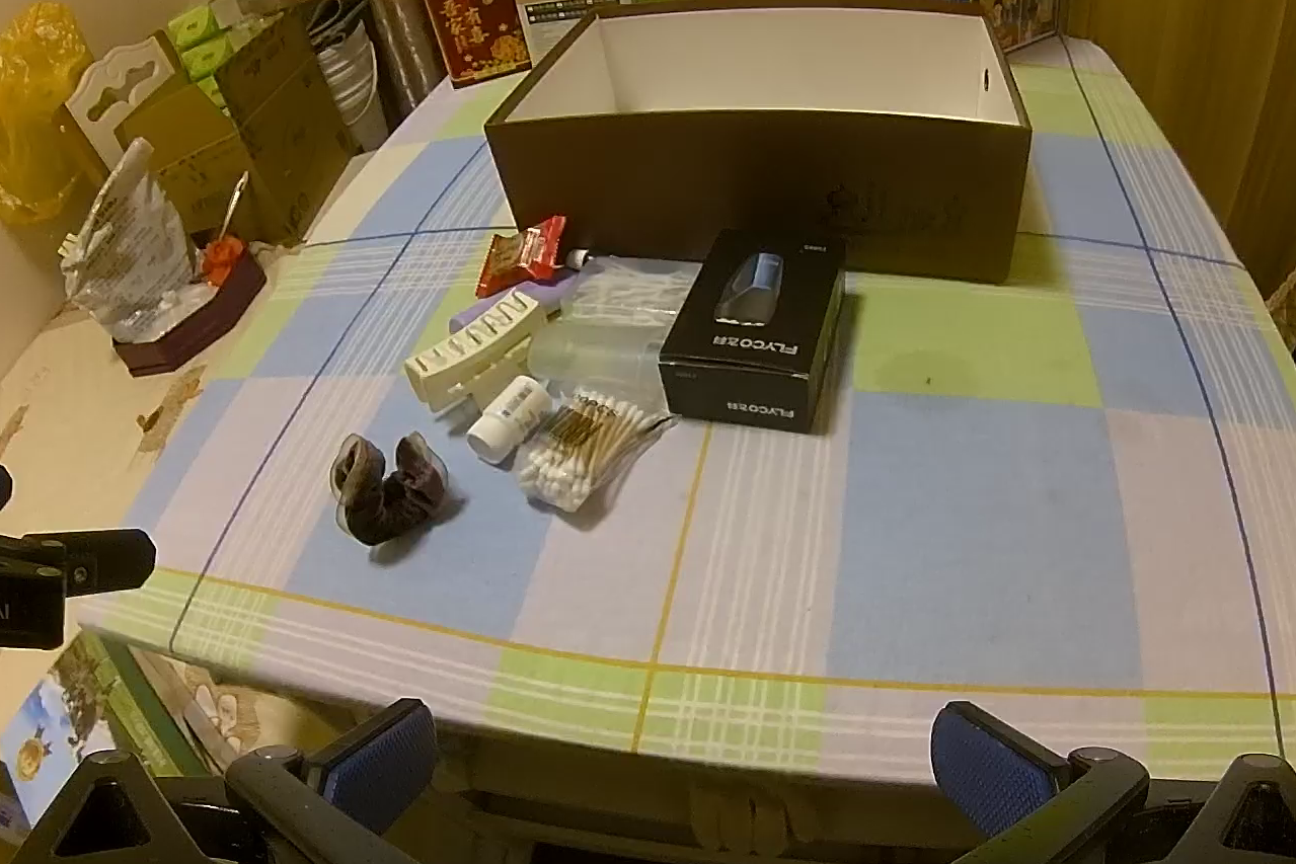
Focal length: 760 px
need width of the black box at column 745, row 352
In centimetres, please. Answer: 8 cm
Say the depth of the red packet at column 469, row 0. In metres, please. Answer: 0.66 m
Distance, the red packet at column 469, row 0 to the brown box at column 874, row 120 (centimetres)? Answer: 56 cm
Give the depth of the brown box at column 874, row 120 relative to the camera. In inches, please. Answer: 15 in
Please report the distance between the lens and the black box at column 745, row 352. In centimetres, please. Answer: 37 cm
